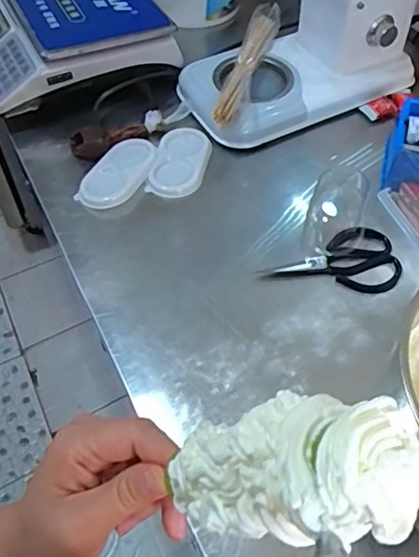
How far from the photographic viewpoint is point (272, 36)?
37.31 inches

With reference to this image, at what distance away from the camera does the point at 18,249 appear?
1.698m

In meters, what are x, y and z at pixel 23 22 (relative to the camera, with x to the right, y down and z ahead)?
(-0.309, -0.430, 0.888)

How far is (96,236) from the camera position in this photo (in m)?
0.769

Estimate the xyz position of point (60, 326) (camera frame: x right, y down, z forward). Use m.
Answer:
(-0.397, 0.118, 1.545)

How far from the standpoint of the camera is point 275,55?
0.929 metres

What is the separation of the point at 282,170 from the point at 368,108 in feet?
0.678

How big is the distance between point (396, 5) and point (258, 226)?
461mm

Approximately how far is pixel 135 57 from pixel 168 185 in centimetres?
25.1

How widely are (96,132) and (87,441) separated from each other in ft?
2.072

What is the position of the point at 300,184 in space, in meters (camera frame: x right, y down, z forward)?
(0.139, -0.146, 0.814)

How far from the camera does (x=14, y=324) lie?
5.091 ft

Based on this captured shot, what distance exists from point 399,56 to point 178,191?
1.581 ft

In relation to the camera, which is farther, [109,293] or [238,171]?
[238,171]

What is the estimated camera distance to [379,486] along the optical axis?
144 millimetres

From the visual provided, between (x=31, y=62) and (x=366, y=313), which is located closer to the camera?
(x=366, y=313)

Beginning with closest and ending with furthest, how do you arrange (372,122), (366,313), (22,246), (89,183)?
(366,313) < (89,183) < (372,122) < (22,246)

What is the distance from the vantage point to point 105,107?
36.29 inches

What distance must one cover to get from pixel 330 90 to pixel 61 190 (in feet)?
1.528

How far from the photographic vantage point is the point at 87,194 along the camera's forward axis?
800 millimetres

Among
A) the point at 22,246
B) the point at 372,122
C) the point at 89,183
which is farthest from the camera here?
the point at 22,246

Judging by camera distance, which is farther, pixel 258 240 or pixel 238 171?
pixel 238 171

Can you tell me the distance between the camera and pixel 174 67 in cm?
94.2
